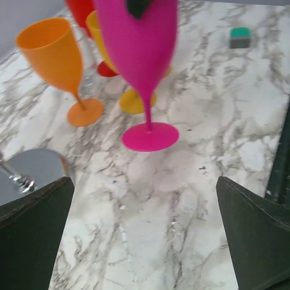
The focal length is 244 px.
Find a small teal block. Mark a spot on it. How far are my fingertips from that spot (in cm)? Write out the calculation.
Where the fingertips would meet: pixel (144, 182), depth ~ 14.9 cm
Small teal block: pixel (240, 37), depth ~ 52.0 cm
Forward = object depth - fingertip depth = 52.0 - 14.9 = 37.1 cm
Right of the fingertips ~ 19.0 cm
Down from the fingertips ~ -26.6 cm
Distance = sqrt(forward**2 + right**2 + down**2) = sqrt(37.1**2 + 19.0**2 + (-26.6)**2) = 49.4 cm
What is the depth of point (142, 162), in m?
0.39
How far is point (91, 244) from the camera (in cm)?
33.0
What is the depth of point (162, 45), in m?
0.23
